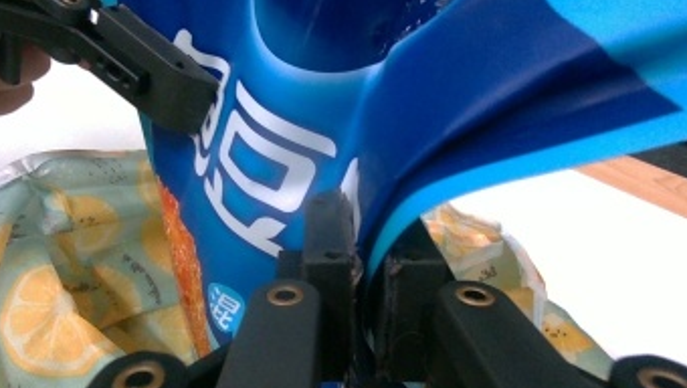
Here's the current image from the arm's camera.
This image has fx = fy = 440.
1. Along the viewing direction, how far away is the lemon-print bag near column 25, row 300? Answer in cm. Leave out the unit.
15.1
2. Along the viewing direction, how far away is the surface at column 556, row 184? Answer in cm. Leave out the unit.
34.0
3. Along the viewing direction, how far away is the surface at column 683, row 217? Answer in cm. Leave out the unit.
32.1
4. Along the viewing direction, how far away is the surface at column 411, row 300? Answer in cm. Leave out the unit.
7.9
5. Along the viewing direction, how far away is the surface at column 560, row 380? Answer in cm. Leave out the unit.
5.3
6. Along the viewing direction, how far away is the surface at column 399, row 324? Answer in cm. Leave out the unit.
8.0
